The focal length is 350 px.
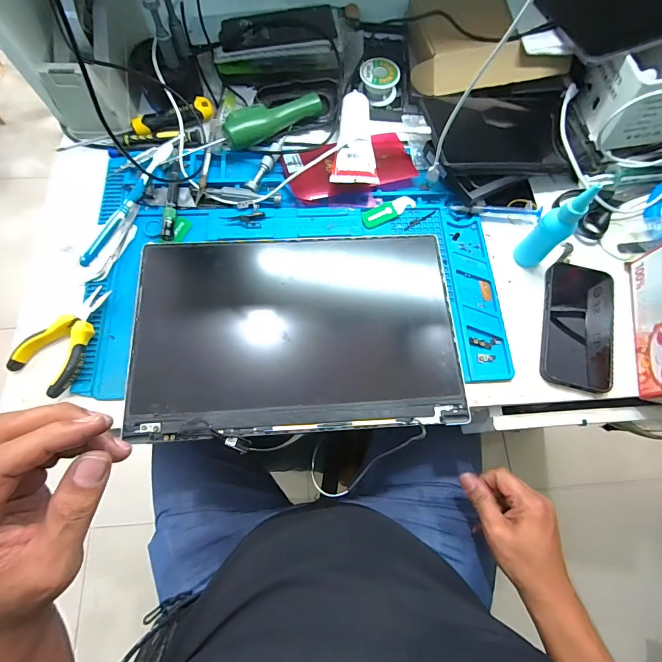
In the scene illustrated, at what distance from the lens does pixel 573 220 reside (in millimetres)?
361

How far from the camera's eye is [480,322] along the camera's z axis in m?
0.41

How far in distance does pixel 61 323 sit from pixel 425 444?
1.571 feet

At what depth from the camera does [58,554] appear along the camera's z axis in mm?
201

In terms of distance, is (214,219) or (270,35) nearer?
(214,219)

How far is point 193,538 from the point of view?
0.48 metres

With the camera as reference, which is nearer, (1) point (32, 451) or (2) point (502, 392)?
(1) point (32, 451)

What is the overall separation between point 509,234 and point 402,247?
0.58m

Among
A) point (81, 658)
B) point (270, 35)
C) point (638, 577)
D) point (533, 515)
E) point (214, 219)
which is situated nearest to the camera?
point (533, 515)

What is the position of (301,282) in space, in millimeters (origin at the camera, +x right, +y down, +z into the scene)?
(-89, -145, 1060)

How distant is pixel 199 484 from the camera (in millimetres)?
525

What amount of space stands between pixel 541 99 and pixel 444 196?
23.4 centimetres

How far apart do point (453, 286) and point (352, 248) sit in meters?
0.65

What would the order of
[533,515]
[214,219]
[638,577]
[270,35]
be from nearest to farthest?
[533,515], [214,219], [270,35], [638,577]

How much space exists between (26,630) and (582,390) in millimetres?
517

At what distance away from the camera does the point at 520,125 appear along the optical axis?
1.780ft

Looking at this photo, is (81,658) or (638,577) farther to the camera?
(638,577)

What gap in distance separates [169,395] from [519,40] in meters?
1.18

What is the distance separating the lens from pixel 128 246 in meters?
0.43

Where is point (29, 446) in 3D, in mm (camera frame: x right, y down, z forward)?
(-167, 63, 195)

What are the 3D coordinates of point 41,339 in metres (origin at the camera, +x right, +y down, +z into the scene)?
(-0.313, 0.010, 0.382)

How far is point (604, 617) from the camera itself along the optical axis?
0.99 meters

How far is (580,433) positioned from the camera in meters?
1.09
